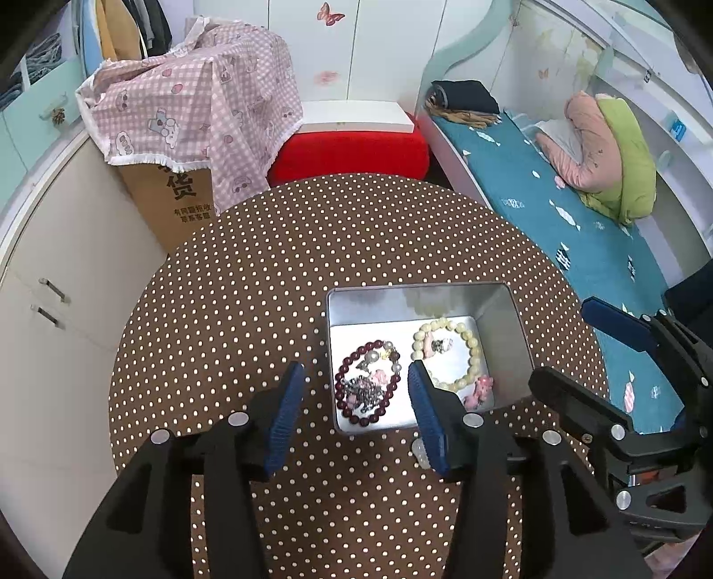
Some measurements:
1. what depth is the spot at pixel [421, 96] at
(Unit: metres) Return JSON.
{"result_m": 1.164}
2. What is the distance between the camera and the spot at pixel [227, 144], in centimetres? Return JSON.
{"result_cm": 57.0}
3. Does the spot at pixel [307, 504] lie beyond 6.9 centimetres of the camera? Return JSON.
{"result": true}
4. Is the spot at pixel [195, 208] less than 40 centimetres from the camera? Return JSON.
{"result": false}
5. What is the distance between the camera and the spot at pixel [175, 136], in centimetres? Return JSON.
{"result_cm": 50.8}
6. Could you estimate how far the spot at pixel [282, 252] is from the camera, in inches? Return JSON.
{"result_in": 11.0}
